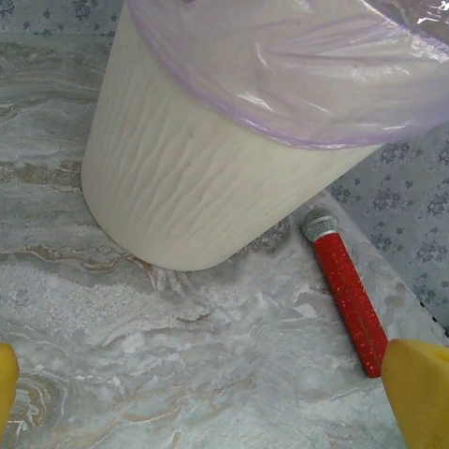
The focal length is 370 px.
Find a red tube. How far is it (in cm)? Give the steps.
Pixel: (347, 290)
Edges: (333, 299), (363, 285)
Span in pixels = √((363 − 333)² + (299 − 285)²) = 33 px
Physical span ≈ 4.1 cm
Depth = focal length × physical span ÷ span in pixels = 370 × 4.1 ÷ 33 = 46.0 cm
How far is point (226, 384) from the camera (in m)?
0.36
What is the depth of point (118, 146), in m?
0.30
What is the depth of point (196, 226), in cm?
32.4
